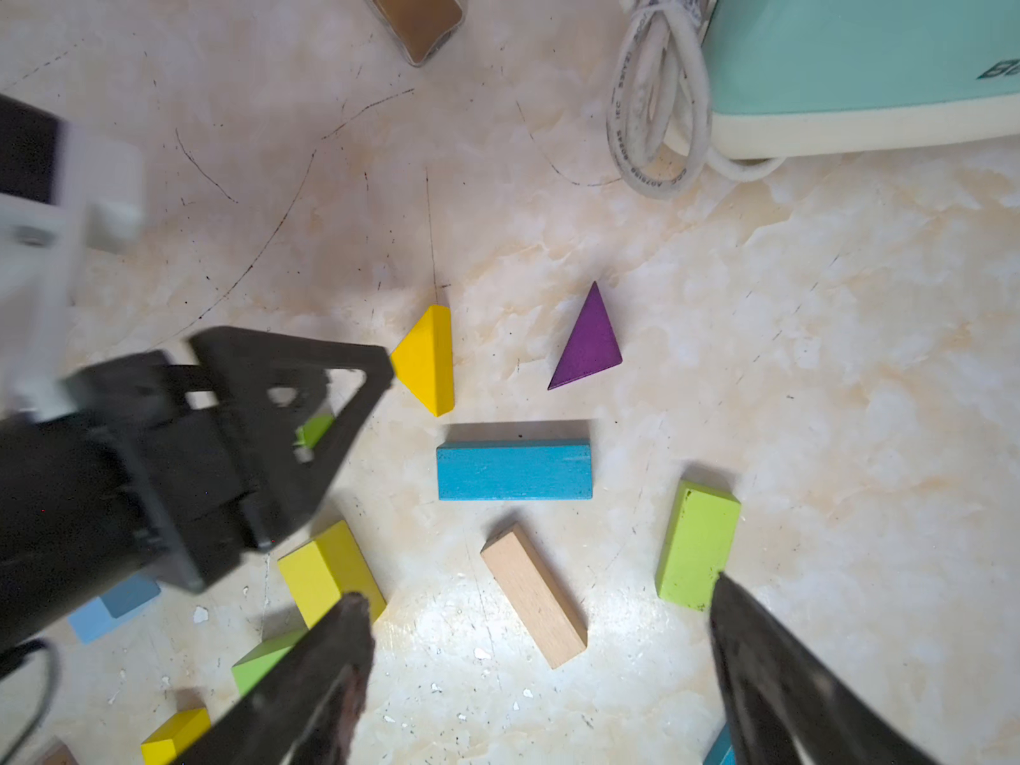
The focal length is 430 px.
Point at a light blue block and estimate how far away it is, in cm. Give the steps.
Pixel: (480, 468)
Edges: (437, 472), (591, 469)
Size in the image = √((591 − 437)² + (472 − 469)²) = 154 px
True size ≈ 8.9 cm
Depth = focal length × true size / size in the image = 430 × 8.9 / 154 = 24.9 cm
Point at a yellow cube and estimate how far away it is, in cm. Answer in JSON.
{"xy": [323, 572], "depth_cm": 24.8}
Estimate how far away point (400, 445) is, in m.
0.27
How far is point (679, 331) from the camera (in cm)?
24.4
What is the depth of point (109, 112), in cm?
28.9
